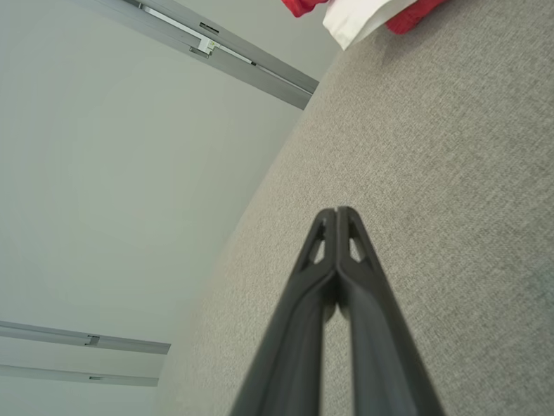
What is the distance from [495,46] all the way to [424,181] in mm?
68

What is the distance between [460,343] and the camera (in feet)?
0.414

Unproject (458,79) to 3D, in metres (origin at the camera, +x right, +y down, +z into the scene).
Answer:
(0.086, -0.061, 0.152)

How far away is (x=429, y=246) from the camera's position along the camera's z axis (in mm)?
146

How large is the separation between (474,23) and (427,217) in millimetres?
97

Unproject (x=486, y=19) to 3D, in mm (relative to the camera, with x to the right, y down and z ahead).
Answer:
(97, -88, 145)

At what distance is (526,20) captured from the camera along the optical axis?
12.7 centimetres

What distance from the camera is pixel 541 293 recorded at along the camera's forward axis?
105 millimetres

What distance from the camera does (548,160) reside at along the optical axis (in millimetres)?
110

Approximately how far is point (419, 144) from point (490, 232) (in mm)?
59

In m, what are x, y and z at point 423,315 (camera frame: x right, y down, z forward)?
(0.062, 0.046, 0.142)

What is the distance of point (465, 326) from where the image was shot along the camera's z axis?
126 mm

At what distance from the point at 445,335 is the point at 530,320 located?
3.4 cm

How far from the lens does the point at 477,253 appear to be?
0.126 m

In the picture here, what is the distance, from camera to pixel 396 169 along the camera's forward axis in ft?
0.572

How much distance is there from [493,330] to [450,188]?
0.192 feet

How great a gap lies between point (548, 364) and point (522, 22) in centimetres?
13.3

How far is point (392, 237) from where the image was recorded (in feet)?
0.544
